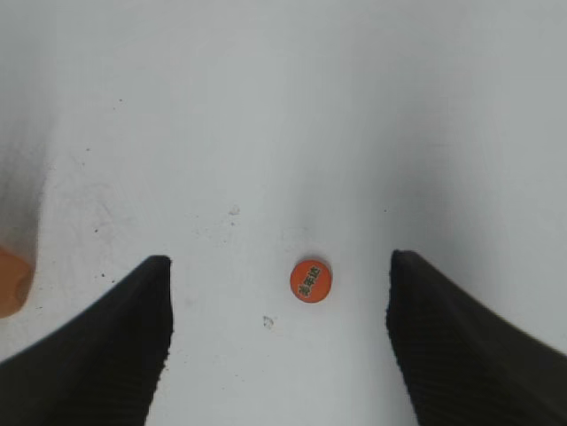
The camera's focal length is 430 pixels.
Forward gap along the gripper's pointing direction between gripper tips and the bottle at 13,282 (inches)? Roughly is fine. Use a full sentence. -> In the pointing direction, the distance still to close between the jaws and the bottle at 13,282 is 7 in.
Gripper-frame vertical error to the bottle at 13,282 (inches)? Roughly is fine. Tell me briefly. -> Shift 5 in down.
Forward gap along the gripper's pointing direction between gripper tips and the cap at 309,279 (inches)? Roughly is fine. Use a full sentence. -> In the pointing direction, the distance still to close between the jaws and the cap at 309,279 is 6 in.
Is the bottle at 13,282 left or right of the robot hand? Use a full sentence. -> To grasp the bottle at 13,282, the jaws have to slide left.
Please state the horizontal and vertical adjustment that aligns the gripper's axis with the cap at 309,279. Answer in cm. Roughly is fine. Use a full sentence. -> It's 2 cm to the right and 10 cm down in the gripper's frame.
